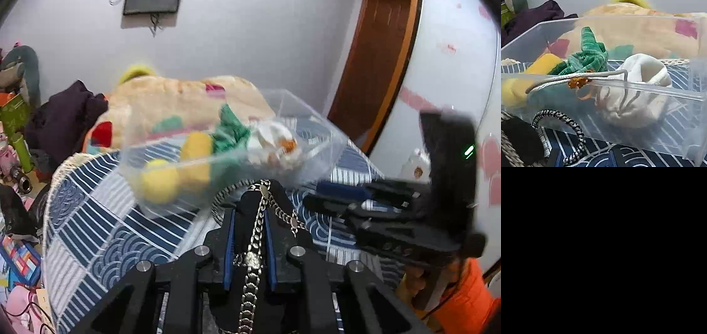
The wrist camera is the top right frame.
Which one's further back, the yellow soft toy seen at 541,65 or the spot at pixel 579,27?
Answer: the spot at pixel 579,27
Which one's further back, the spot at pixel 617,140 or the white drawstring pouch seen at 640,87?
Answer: the spot at pixel 617,140
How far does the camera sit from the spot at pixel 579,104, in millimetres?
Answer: about 157 mm
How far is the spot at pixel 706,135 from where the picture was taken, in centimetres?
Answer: about 12.4 cm
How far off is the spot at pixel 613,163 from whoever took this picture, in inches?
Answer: about 4.0 in
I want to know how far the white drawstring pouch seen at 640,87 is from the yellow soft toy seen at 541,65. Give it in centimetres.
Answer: about 12.7 cm
